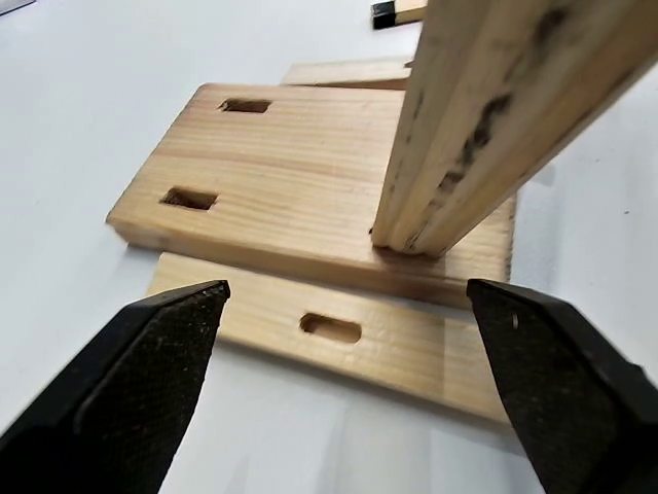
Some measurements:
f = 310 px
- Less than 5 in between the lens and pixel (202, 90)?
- No
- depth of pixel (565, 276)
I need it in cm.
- About 16.4 cm
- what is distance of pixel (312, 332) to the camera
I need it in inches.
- About 5.9 in
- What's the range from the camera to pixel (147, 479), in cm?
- About 6.1 cm
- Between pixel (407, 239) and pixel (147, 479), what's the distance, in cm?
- About 11.1 cm
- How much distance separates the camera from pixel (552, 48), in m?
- About 0.055 m
